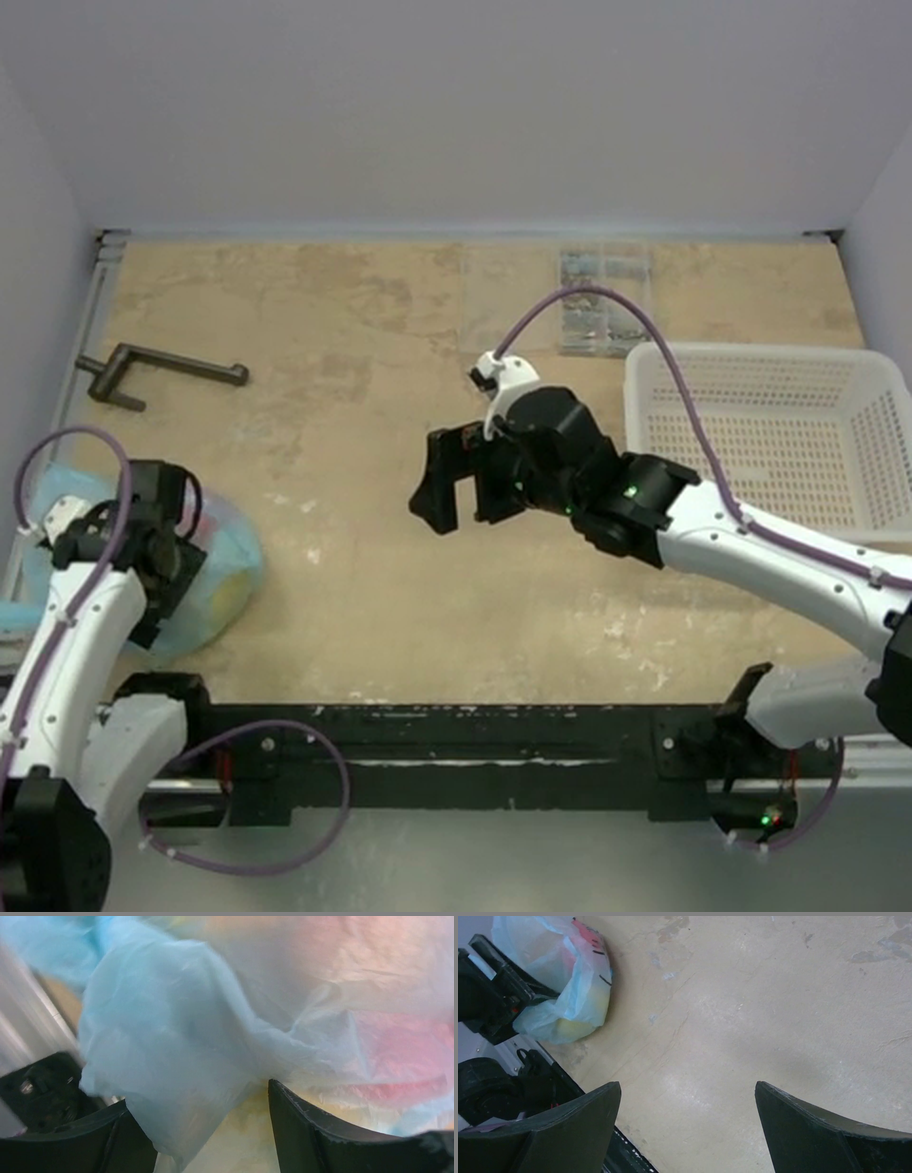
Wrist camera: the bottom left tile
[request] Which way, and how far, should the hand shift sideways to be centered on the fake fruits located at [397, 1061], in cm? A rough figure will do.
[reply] 12cm right
